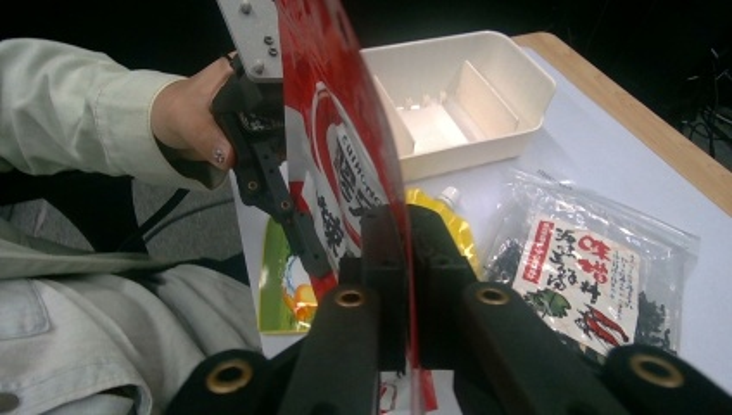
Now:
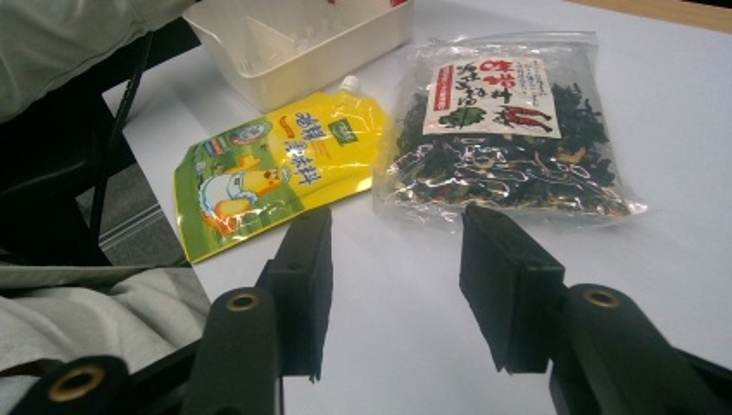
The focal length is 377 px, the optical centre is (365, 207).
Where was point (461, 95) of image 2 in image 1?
[553, 272]
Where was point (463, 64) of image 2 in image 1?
[563, 228]
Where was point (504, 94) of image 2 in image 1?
[593, 290]
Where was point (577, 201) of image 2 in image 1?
out of view
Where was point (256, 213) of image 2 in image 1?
hidden
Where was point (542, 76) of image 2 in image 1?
[634, 281]
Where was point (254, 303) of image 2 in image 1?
on the gripper
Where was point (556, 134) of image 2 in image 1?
hidden
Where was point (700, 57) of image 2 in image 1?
out of view
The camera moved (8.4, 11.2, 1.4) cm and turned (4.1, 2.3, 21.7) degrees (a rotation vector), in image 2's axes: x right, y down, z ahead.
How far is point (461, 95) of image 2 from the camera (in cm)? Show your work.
Same point in image 1: (553, 272)
Lens distortion: small
With the camera's turn undone = (553, 272) rotated by (-4.1, -2.3, -21.7) degrees = (552, 227)
Disparity in y = 227 - 95 = 132 px
Pixels from centre = 227 - 207 = 20 px
Depth = (focal length * move down - pixels from centre * move ahead) / disparity = (377 * 11.2 - 20 * 1.4) / 132 = (4222.4 - 28) / 132 = 4194.4 / 132 = 31.8 cm
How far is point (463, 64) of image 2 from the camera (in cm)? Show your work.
Same point in image 1: (563, 228)
Lens distortion: small
With the camera's turn undone = (563, 228) rotated by (-4.1, -2.3, -21.7) degrees = (543, 183)
Disparity in y = 183 - 64 = 119 px
Pixels from centre = 183 - 207 = -24 px
Depth = (focal length * move down - pixels from centre * move ahead) / disparity = (377 * 11.2 - (-24) * 1.4) / 119 = (4222.4 - (-33.6)) / 119 = 4256 / 119 = 35.8 cm
